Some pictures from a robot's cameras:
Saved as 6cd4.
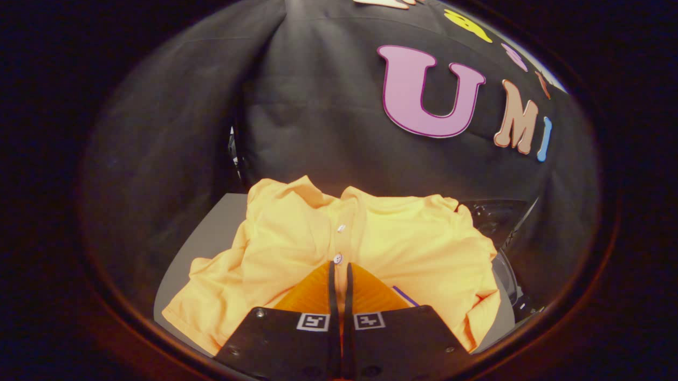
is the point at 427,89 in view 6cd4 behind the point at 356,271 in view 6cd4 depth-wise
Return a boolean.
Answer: true
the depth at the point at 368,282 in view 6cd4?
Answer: 4.1 inches
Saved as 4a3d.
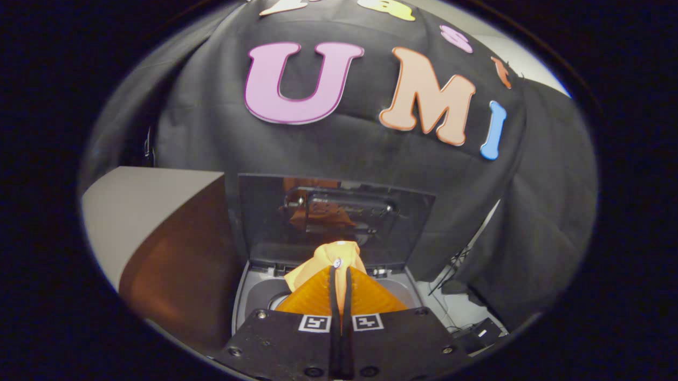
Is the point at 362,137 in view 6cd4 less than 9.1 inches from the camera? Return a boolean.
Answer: false
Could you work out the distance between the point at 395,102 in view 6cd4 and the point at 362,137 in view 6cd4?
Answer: 5.5 inches
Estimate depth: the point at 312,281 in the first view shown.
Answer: 4.1 inches
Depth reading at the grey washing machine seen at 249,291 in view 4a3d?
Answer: 9.7 inches
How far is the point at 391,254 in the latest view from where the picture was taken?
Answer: 13.8 inches
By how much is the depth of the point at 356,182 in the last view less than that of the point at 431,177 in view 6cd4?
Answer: 9.0 inches
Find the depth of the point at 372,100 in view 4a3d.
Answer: 15.5 inches
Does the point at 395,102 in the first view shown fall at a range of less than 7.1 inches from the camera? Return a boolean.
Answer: false
